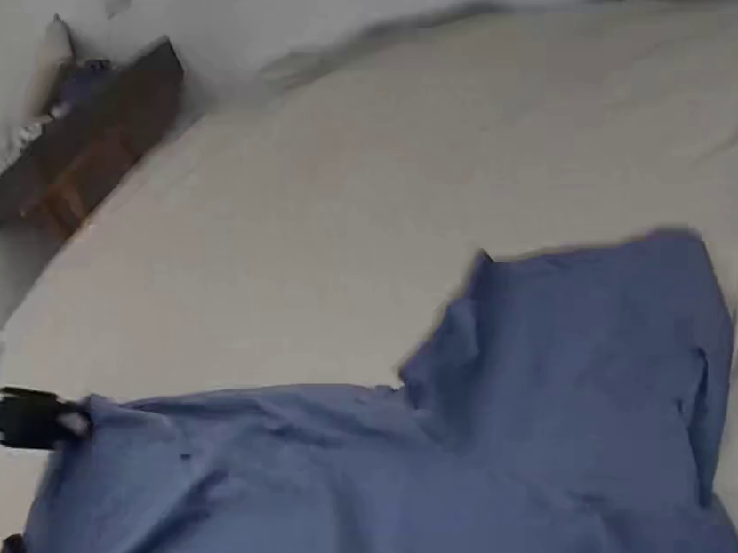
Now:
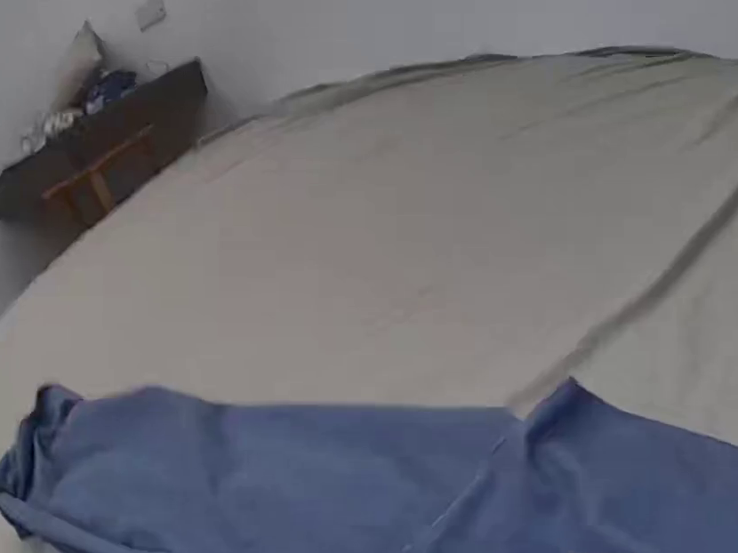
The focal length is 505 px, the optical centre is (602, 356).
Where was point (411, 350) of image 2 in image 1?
out of view
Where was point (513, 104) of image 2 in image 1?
[488, 81]
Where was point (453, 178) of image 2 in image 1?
[378, 228]
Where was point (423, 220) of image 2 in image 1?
[326, 318]
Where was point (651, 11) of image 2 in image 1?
out of view
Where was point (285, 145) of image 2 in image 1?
[232, 152]
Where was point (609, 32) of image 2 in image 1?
out of view
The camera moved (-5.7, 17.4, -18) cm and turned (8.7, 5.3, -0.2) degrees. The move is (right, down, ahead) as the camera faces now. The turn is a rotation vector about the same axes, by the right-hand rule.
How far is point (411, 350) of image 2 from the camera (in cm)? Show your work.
Same point in image 1: out of view, so can't triangulate
Estimated depth ≈ 37.0 cm
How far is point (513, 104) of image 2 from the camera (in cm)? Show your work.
Same point in image 1: (488, 81)
Lens distortion: too large to triangulate
Estimated depth ≈ 84.8 cm
